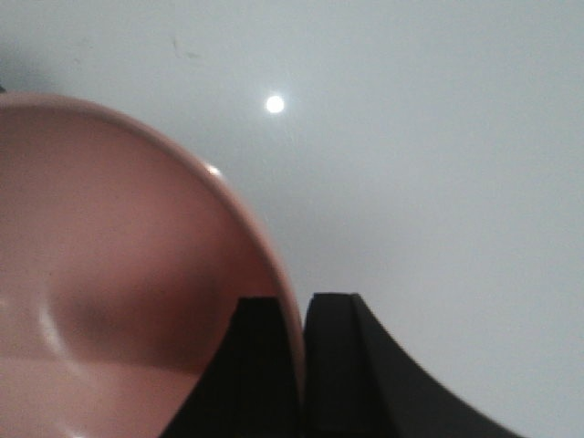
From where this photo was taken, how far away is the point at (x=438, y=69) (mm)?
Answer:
Estimated at 359 millimetres.
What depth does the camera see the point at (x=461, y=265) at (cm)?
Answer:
It's 30.9 centimetres away.
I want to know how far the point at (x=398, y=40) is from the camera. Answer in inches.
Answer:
14.5 inches, roughly.
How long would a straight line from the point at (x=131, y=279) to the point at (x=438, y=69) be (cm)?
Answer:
My estimate is 29.6 centimetres.
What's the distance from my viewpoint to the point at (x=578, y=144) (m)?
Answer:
I'd estimate 0.337 metres.
